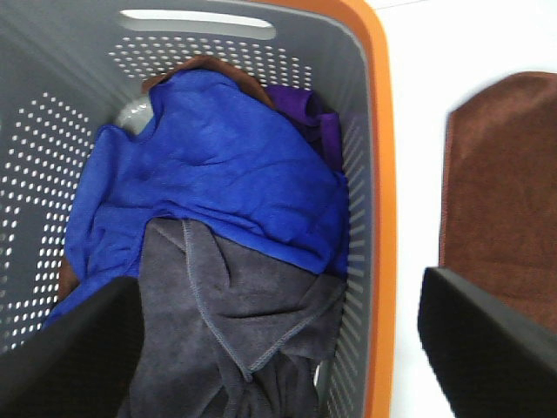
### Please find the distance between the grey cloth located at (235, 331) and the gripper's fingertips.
approx. 25.7cm

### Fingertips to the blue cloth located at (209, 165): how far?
approx. 27.8cm

